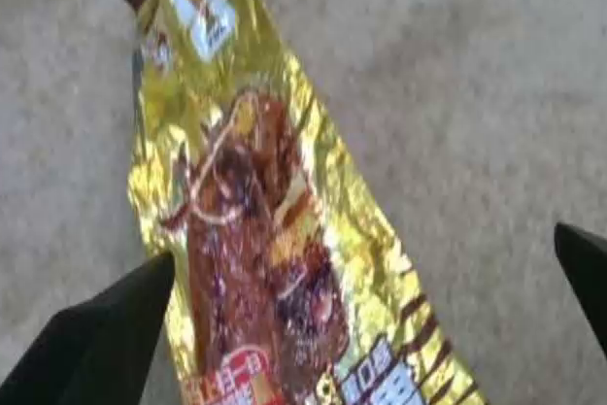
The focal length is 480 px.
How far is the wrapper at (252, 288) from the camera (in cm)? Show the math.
Physical size: about 7.3 cm
Edges: (167, 336), (385, 215)
Size in pixels = sqrt((385 - 167)^2 + (336 - 215)^2) = 249 px
Depth = focal length * physical size / size in pixels = 480 * 7.3 / 249 = 14.1 cm
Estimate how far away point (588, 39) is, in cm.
21.1
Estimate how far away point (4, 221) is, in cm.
16.9
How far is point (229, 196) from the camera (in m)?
0.159
